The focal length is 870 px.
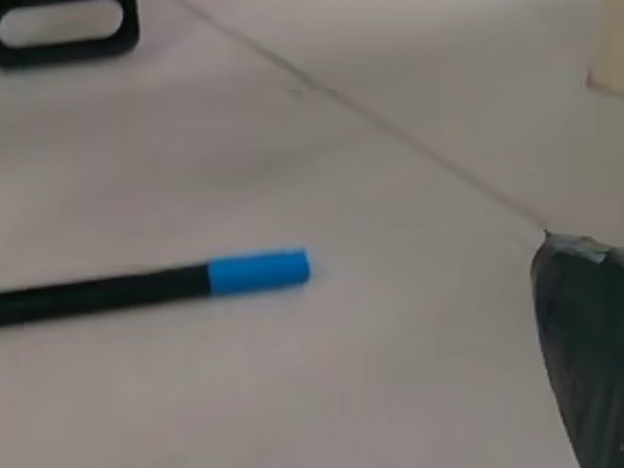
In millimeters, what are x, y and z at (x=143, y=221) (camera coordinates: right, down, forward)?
(-61, -4, 310)

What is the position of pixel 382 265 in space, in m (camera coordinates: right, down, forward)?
(0.022, 0.010, 0.294)

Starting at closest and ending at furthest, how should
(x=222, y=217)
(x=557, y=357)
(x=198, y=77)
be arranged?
(x=557, y=357), (x=222, y=217), (x=198, y=77)

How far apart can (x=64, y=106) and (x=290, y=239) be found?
0.139 metres

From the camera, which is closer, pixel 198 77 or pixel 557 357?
pixel 557 357

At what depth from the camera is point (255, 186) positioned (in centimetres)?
32.8

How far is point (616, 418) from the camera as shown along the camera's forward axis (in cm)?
8.8

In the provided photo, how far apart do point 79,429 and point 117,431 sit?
0.034ft

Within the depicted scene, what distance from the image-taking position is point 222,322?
27.1cm

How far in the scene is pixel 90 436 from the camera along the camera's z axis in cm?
23.3

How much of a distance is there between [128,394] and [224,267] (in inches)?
2.15

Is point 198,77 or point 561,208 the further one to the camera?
point 198,77

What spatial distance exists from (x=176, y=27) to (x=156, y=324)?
22.4 centimetres

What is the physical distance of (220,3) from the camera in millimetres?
470

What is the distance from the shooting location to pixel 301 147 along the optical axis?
0.352 m

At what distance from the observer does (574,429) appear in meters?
0.098

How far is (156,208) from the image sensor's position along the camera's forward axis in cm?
31.6

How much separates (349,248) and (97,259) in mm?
86

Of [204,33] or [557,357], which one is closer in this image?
[557,357]

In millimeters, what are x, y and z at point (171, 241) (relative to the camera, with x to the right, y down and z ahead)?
(-49, 3, 301)

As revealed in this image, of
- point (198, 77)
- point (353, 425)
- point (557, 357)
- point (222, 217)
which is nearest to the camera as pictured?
point (557, 357)

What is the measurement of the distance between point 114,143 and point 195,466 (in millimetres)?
166

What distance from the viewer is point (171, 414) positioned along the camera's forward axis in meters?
0.241
